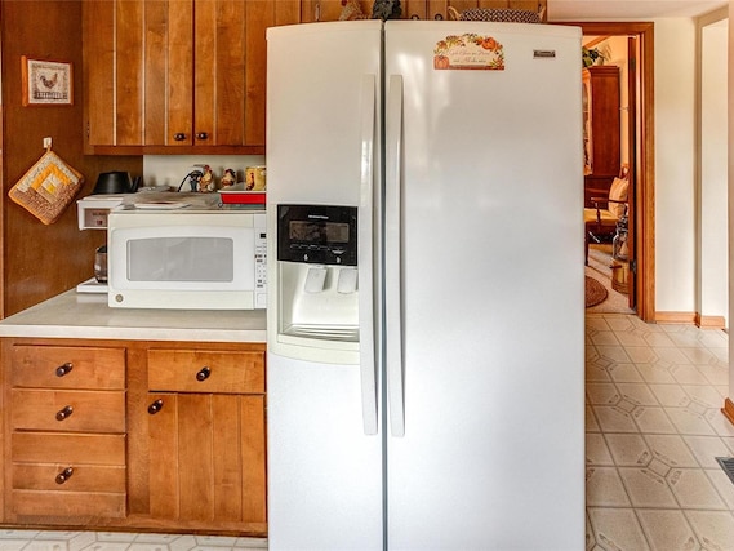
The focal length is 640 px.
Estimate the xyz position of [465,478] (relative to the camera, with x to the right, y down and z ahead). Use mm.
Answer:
(275, 569, 1789)

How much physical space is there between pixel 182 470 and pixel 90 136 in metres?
1.32

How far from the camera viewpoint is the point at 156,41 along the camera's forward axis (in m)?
2.41

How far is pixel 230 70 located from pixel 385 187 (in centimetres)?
106

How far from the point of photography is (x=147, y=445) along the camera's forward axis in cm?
211

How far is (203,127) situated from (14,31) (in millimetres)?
675

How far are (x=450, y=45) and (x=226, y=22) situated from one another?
1.11 m

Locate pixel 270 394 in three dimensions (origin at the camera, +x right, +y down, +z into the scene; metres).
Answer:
(-0.28, 0.35, 1.87)

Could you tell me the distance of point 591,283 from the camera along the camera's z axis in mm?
6533

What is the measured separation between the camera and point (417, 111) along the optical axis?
167 cm

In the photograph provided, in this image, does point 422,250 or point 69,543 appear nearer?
point 422,250

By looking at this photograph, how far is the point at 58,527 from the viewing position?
224 centimetres

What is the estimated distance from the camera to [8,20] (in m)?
2.09

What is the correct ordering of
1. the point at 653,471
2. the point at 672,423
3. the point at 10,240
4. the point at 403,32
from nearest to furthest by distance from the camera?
the point at 403,32 < the point at 10,240 < the point at 653,471 < the point at 672,423

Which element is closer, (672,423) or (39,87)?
(39,87)

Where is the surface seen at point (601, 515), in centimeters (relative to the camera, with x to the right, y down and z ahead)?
(87, 89, 236)

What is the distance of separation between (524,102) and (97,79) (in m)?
1.67

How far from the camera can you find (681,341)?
4.59 meters

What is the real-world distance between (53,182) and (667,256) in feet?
14.7

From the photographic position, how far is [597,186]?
8348 millimetres

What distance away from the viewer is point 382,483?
1.82 meters

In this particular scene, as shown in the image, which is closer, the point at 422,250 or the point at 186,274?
the point at 422,250

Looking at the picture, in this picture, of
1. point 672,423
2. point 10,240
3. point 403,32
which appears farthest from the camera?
point 672,423
